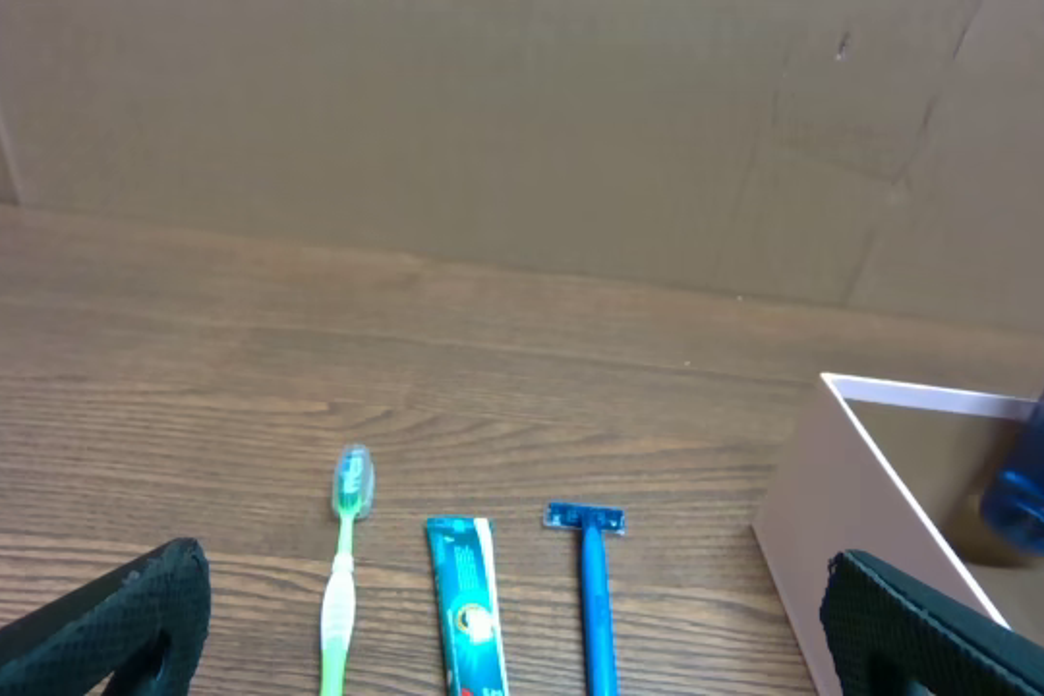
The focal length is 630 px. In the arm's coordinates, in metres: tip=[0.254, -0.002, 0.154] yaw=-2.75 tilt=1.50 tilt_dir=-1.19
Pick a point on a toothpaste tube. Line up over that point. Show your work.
Toothpaste tube: pixel (463, 542)
Spot straight below the gripper: below the picture
Offset right in the picture ≈ -0.004 m
Offset up in the picture ≈ 0.149 m
Picture right, in the arm's axes = (cos(yaw), sin(yaw)) = (cos(-2.75), sin(-2.75)) = (-0.924, -0.382)
Picture up, in the arm's axes = (-sin(yaw), cos(yaw)) = (0.382, -0.924)
Move = offset right × picture right + offset up × picture up = -0.004 × (-0.924, -0.382) + 0.149 × (0.382, -0.924) = (0.061, -0.136) m
New position = tip + move = (0.254, -0.002) + (0.061, -0.136) = (0.315, -0.138) m
Distance to move = √(0.061² + (-0.136)²) = 0.149 m
Lined up before moving (within 0.02 m)? 0.149 ≥ 0.02, so no
